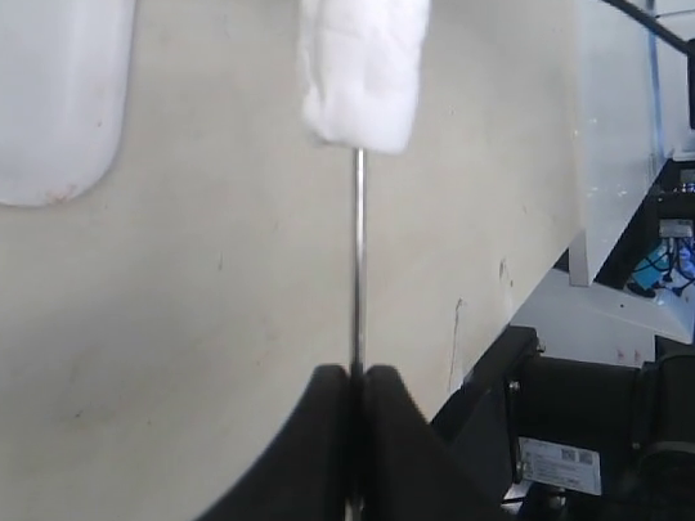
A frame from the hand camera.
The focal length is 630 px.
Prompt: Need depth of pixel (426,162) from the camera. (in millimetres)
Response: 429 mm.

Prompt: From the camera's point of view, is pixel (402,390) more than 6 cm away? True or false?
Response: True.

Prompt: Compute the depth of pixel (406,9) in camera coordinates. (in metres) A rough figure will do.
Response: 0.10 m.

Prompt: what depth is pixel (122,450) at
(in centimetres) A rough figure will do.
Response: 22 cm.

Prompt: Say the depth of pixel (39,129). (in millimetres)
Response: 189 mm.

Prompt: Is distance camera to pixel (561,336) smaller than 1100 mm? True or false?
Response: False.

